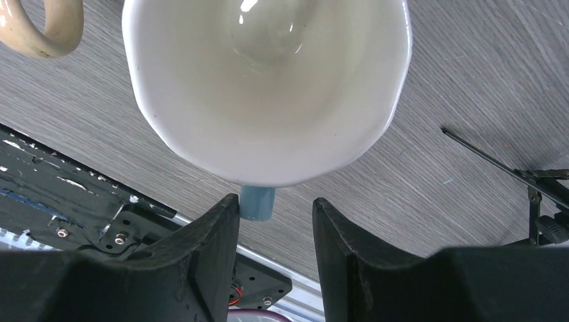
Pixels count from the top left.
(1) depth from camera for the surface at (83, 210)
Solution: 263mm.
(2) What's the range from the camera to the surface at (205, 296)?
Solution: 84mm.
(3) Is the surface at (237, 53) or the surface at (467, 119) the nearer one?
Solution: The surface at (237, 53).
(4) how far between the surface at (237, 53) and the surface at (512, 202)
Solution: 297mm.
